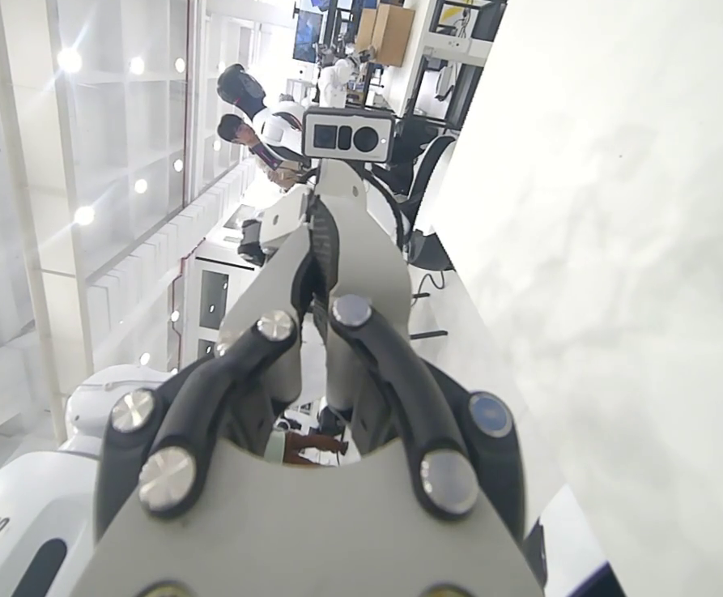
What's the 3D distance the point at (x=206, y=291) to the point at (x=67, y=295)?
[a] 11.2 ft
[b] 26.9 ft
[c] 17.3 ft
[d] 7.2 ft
d
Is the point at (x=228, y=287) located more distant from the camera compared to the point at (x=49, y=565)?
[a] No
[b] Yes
b
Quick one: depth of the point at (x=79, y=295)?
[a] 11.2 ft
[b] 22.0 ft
a
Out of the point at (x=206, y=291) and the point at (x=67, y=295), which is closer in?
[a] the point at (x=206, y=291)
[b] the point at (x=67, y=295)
b
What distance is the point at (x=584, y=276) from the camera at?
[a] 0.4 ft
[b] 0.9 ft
b
